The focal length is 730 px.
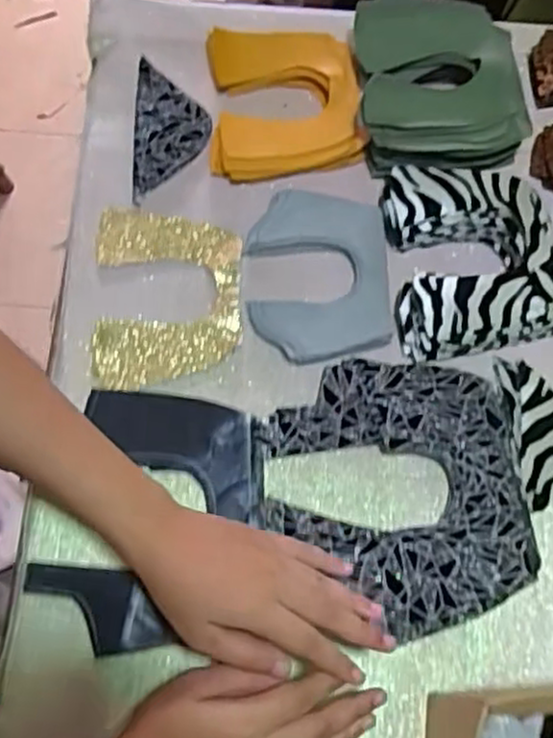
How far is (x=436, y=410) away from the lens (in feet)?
1.856

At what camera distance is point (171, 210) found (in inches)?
25.18

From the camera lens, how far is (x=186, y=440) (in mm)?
562

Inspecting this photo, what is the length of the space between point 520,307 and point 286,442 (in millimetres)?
214

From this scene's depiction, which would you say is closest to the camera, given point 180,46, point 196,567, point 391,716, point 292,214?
point 196,567

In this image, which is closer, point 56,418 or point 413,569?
point 56,418

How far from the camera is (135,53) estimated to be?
0.690 m

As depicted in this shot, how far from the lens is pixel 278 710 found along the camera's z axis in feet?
1.362

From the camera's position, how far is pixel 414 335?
0.590 m

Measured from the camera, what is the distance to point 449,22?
65.0cm

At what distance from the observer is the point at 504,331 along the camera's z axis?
584 mm

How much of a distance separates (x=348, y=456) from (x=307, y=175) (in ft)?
0.857

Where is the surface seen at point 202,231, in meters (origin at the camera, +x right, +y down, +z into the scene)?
(-0.064, -0.118, 0.624)

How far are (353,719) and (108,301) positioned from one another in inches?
14.46

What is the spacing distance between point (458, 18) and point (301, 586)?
0.510 metres

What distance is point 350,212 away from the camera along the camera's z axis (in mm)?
638

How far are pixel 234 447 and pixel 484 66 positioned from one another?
402 millimetres

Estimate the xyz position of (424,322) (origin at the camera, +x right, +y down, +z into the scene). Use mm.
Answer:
(115, -36, 573)

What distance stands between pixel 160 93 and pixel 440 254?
0.977 feet

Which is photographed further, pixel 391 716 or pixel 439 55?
pixel 439 55

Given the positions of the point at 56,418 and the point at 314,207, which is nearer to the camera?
the point at 56,418

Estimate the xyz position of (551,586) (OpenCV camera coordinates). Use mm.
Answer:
(203, 160, 553)

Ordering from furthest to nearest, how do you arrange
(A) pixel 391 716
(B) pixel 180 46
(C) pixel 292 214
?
(B) pixel 180 46 > (C) pixel 292 214 > (A) pixel 391 716
